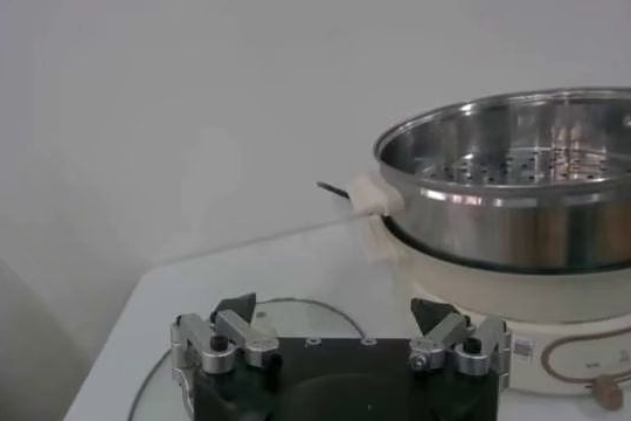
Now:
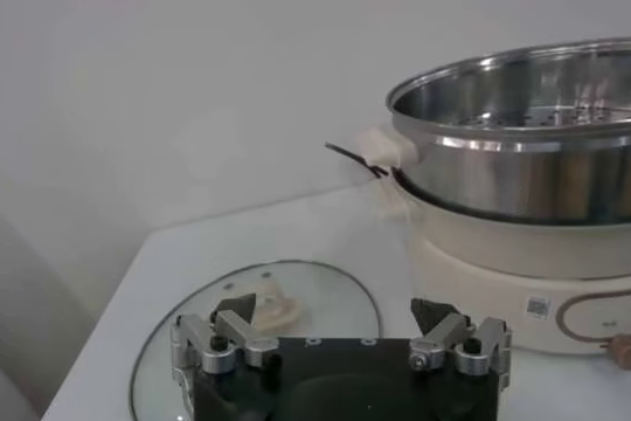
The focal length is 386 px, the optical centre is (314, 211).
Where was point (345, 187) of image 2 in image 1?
[336, 222]
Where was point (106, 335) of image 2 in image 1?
[99, 379]
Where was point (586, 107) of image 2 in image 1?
[562, 149]
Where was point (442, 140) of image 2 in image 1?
[426, 192]
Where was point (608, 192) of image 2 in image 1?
[582, 243]
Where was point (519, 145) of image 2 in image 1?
[498, 200]
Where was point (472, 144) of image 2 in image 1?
[455, 198]
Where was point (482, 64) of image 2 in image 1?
[463, 110]
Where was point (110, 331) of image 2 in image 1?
[103, 375]
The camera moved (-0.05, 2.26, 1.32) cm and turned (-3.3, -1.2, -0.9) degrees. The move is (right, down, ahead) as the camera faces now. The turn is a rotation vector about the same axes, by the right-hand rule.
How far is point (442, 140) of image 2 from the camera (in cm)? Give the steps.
Same point in image 1: (426, 192)
Lens distortion: small
Without the rotation = (426, 192) rotated by (3.3, 1.2, 0.9) degrees = (436, 171)
Disparity in y = 171 - 140 = 31 px
Pixels from centre = 171 - 211 = -40 px
Depth = (focal length * move down - pixels from centre * move ahead) / disparity = (386 * 2.26 - (-40) * 1.32) / 31 = (872.36 - (-52.8)) / 31 = 925.16 / 31 = 29.8 cm
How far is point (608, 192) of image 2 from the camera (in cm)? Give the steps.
Same point in image 1: (582, 243)
Lens distortion: small
Without the rotation = (582, 243) rotated by (3.3, 1.2, 0.9) degrees = (593, 225)
Disparity in y = 225 - 192 = 33 px
Pixels from centre = 225 - 211 = 14 px
Depth = (focal length * move down - pixels from centre * move ahead) / disparity = (386 * 2.26 - 14 * 1.32) / 33 = (872.36 - 18.48) / 33 = 853.88 / 33 = 25.9 cm
